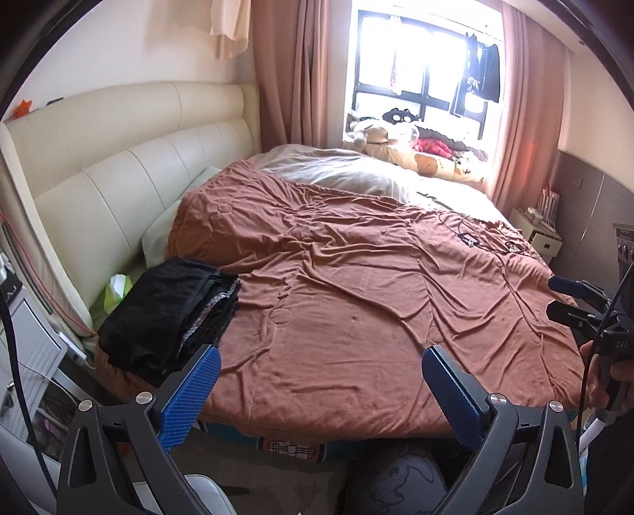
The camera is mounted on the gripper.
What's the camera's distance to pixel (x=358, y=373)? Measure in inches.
It's roughly 18.2 inches from the lens.
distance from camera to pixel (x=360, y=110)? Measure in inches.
About 83.5 inches from the camera.
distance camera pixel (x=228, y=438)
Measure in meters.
That's 0.435 meters.
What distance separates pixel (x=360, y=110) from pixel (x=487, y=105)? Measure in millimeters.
About 1469 millimeters, straight-line.
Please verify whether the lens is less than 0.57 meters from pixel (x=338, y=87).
No
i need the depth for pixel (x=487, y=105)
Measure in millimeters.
Depth: 1686 millimeters.
